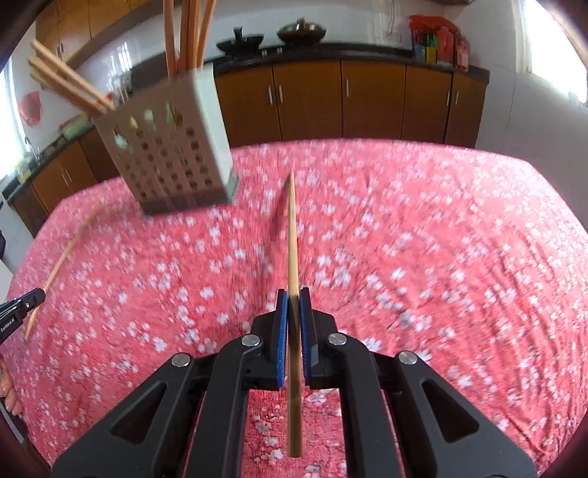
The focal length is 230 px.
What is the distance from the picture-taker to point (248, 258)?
7.37 inches

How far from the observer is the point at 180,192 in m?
0.228

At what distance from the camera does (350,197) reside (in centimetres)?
23.3

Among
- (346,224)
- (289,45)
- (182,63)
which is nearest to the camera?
(182,63)

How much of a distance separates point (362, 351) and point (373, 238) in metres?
0.139

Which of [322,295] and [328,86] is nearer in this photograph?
[322,295]

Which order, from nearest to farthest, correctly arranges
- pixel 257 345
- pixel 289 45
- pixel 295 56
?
pixel 257 345 < pixel 295 56 < pixel 289 45

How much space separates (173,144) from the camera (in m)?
0.185

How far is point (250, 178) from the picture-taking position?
276mm

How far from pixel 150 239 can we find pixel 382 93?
1.437m

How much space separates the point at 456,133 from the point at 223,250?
1.851m

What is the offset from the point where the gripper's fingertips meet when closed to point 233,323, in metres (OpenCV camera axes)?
(-0.043, 0.022, 0.018)

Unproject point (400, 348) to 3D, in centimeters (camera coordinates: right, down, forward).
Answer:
(6.9, 7.0, 12.3)

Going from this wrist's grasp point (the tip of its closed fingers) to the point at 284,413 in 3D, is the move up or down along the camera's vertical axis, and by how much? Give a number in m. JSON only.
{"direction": "down", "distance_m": 0.065}

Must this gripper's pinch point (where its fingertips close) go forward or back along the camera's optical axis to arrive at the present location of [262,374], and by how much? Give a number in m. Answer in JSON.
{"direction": "back", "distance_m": 0.069}

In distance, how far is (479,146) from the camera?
1.266 meters

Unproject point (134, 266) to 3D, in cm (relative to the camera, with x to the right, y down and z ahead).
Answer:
(-16.4, 2.9, 19.1)

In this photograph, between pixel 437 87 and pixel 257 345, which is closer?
pixel 257 345

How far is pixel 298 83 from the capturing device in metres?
1.066

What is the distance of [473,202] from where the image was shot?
0.215 m

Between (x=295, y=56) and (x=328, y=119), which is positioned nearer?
(x=295, y=56)

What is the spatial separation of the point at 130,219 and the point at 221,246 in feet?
0.552

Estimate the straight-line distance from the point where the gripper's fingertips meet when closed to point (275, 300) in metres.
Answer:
0.032

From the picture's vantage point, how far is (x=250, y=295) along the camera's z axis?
16.2cm

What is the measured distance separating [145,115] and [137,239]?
14.0 centimetres

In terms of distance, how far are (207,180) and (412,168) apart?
0.260m

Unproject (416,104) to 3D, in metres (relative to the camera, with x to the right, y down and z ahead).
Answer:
(0.800, -0.878, 1.132)
